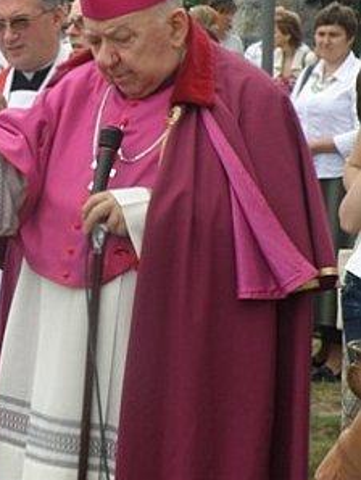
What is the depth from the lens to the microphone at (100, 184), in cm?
727.6
